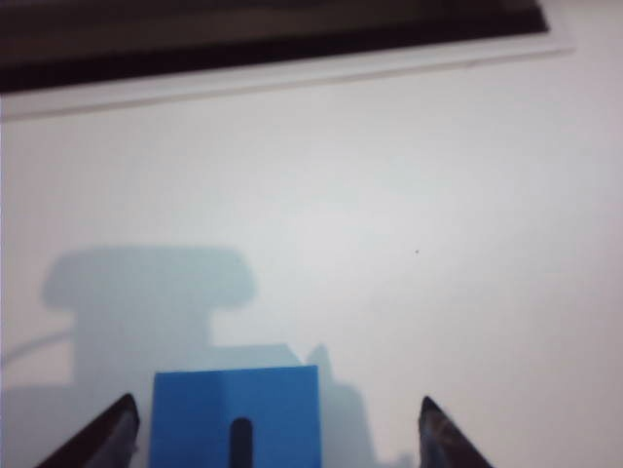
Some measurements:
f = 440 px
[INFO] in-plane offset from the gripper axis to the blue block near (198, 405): left 0.03m, down 0.03m
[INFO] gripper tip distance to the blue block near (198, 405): 0.05m
